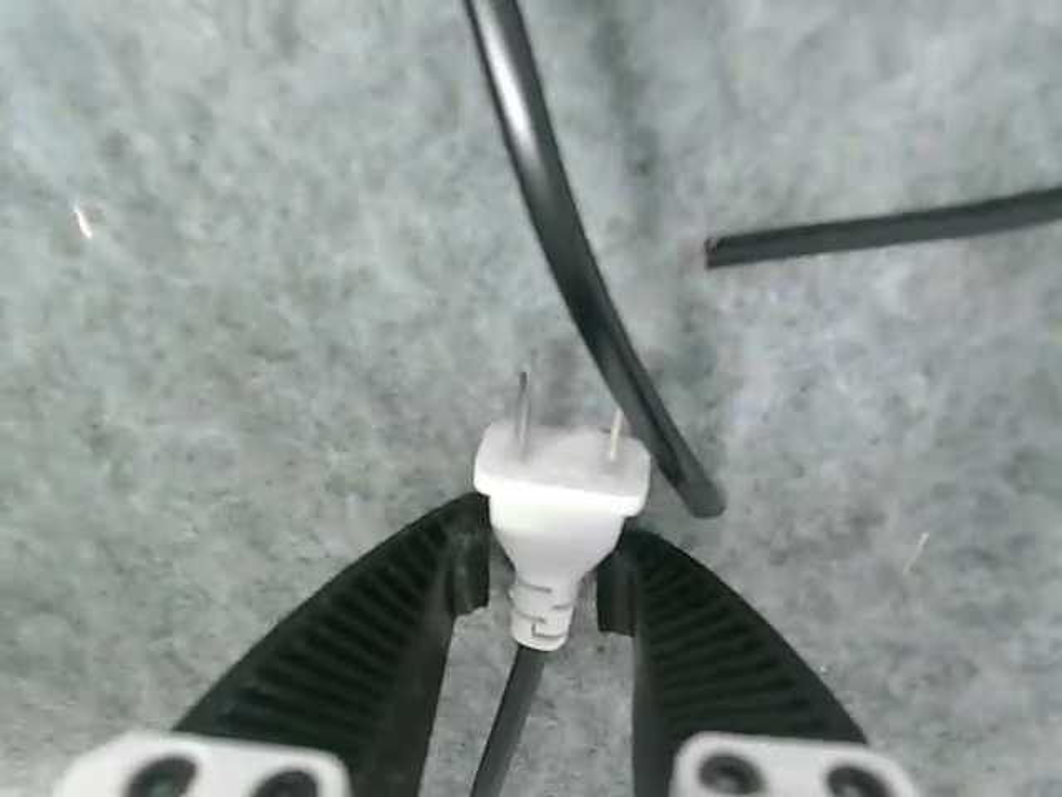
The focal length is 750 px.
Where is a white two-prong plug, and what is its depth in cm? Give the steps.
Pixel: (561, 488)
Edge pixels: (475, 473), (610, 552)
Size in the image = √((610 − 475)² + (552 − 473)²) = 156 px
True size ≈ 2.4 cm
Depth = focal length × true size ÷ size in the image = 750 × 2.4 ÷ 156 = 11.5 cm
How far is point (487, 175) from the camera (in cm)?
11.5
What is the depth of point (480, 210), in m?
0.117
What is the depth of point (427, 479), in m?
0.140
